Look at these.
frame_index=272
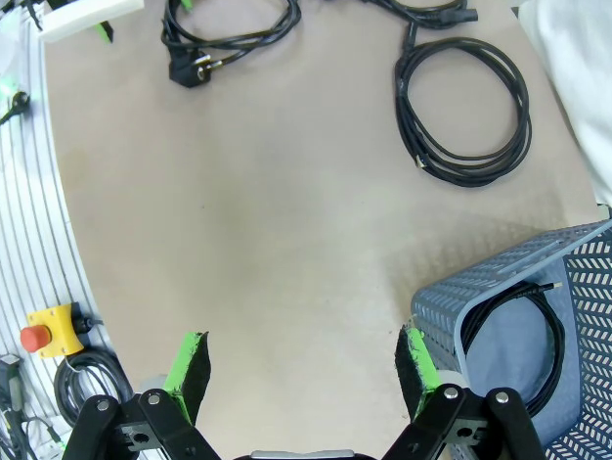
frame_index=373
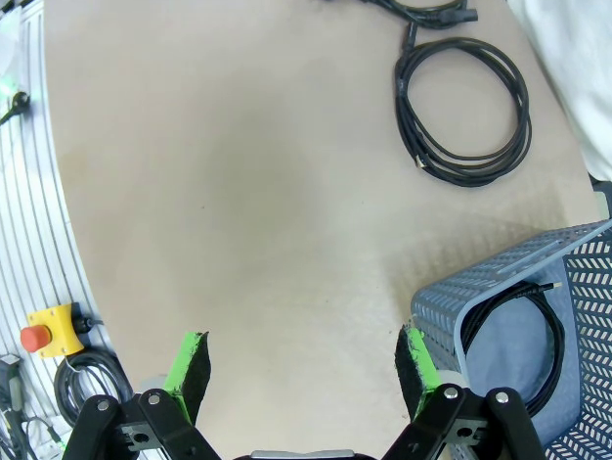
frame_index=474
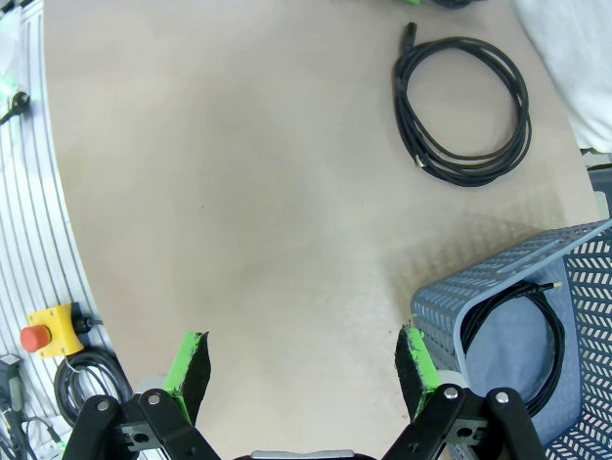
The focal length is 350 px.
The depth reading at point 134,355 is 12.8 in.
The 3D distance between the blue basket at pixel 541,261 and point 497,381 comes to 7.3 in.
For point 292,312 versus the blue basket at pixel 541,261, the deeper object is point 292,312.
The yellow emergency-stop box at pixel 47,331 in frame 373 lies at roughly 15.8 in from the camera.
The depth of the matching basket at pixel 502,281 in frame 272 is 8.6 in.
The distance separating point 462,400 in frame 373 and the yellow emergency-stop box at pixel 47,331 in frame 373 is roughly 21.0 in.
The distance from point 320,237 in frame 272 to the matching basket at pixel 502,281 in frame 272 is 6.7 in.
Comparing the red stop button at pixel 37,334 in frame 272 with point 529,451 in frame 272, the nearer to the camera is point 529,451 in frame 272.
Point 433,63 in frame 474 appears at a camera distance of 13.5 in.
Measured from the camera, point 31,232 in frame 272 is 18.3 in away.
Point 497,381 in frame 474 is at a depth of 13.0 in.
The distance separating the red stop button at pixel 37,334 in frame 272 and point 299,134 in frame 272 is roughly 17.3 in.
